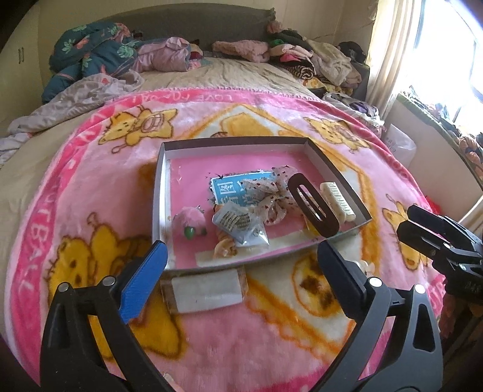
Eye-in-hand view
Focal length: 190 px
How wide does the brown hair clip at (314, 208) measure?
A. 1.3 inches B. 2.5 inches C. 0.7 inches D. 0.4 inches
A
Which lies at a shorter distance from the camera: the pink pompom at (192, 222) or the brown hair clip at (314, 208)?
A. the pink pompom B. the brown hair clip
A
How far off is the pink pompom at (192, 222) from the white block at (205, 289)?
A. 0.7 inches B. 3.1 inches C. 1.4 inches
B
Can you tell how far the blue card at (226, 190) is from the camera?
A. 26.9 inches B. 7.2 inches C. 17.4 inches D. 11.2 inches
D
